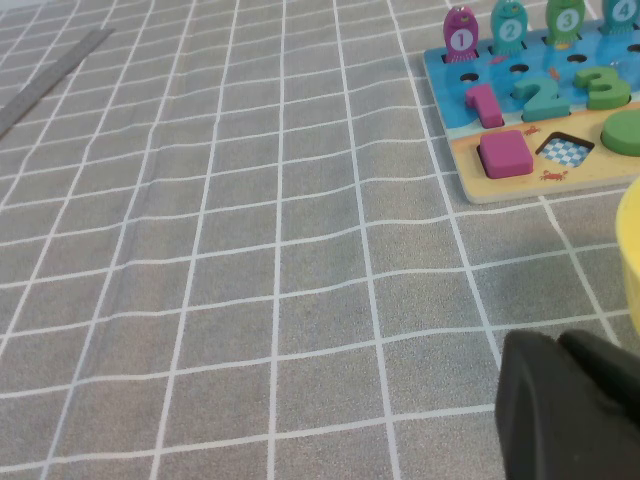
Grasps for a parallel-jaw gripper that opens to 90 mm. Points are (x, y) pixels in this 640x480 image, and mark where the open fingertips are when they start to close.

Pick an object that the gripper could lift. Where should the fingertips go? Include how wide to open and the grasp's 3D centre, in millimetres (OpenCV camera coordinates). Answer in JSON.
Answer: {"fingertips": [[526, 71], [556, 143]], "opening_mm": 86, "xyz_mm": [134, -87, 375]}

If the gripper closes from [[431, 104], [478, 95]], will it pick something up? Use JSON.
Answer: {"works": false, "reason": "finger_hits_object"}

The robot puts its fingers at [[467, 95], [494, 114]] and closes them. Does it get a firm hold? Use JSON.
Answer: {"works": false, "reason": "finger_hits_object"}

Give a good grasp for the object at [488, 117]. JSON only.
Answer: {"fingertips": [[452, 119], [514, 108]]}

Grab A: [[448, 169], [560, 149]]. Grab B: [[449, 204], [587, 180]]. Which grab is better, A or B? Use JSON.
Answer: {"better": "A", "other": "misses"}

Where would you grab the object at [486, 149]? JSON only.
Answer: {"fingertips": [[462, 167], [547, 154]]}

